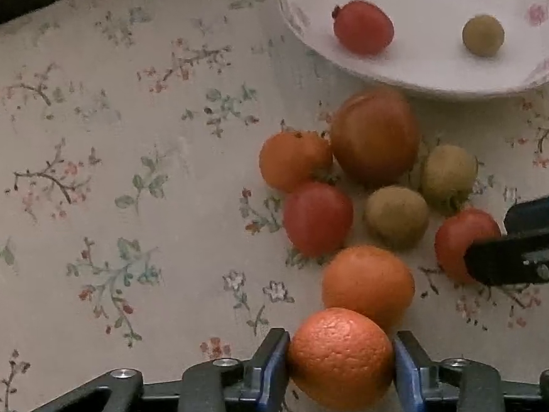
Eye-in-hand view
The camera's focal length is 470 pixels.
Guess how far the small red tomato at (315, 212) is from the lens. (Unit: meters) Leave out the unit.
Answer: 0.189
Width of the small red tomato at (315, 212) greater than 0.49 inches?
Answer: yes
